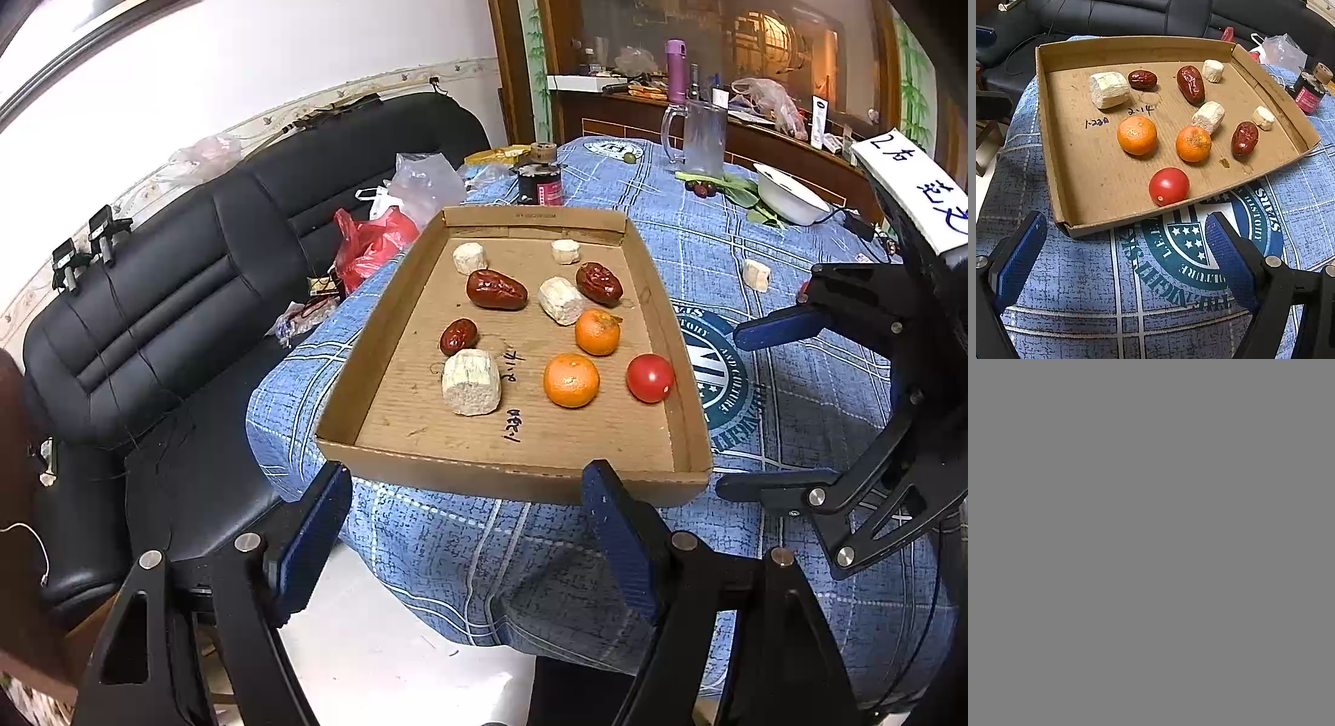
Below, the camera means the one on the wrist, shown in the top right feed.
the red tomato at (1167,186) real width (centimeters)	3.1
